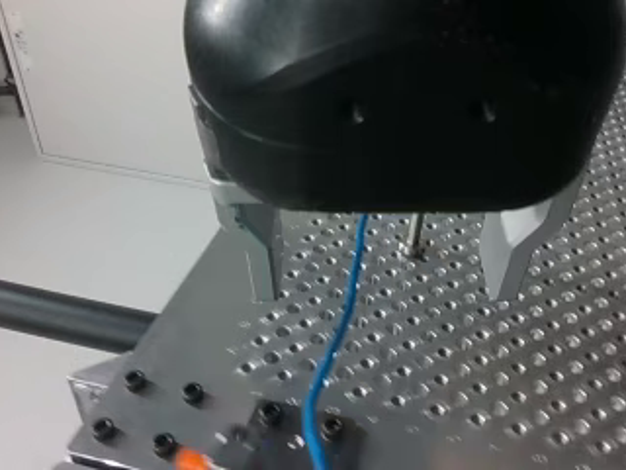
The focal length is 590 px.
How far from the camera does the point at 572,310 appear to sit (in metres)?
0.359

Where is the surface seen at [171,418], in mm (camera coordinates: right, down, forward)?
(-69, 89, 290)

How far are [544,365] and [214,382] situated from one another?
0.588ft

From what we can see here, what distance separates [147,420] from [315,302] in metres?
0.119

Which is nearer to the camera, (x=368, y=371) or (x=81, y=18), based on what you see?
(x=368, y=371)

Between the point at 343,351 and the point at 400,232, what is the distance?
0.121 meters

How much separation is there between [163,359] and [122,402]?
31 millimetres

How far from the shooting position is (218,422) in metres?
0.289

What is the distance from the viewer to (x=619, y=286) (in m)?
0.378

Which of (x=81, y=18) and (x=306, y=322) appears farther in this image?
(x=81, y=18)

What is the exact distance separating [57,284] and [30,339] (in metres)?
0.153

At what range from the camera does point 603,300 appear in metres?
0.368

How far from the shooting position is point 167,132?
1.594 m

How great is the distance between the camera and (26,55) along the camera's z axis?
1.567 m

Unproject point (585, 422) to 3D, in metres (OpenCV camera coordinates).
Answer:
(0.137, 0.094, 0.294)

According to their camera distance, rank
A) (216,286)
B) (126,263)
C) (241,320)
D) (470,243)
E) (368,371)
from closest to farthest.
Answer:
(368,371) → (241,320) → (216,286) → (470,243) → (126,263)

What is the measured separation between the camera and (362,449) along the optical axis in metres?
0.278

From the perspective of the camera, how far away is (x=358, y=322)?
13.75 inches

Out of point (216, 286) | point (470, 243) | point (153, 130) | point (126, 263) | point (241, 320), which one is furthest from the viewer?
point (153, 130)

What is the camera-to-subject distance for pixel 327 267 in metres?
0.385

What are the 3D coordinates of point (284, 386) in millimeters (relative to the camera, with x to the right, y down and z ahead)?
(-15, 78, 307)

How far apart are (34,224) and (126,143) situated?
1.034 ft

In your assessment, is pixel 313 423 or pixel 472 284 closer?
pixel 313 423
